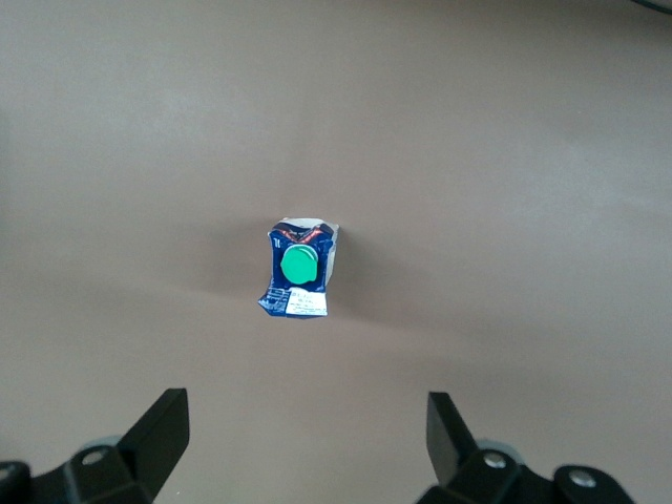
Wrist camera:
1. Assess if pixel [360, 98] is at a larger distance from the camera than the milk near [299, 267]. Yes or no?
yes
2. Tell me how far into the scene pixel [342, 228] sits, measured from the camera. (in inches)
I'd estimate 21.8 inches.
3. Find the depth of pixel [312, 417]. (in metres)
It's about 0.594 metres away.
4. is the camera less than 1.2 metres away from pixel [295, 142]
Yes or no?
yes
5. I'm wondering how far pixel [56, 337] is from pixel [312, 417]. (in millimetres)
Straight line: 383 millimetres.
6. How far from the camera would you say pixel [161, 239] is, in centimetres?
The depth is 55.3 centimetres.
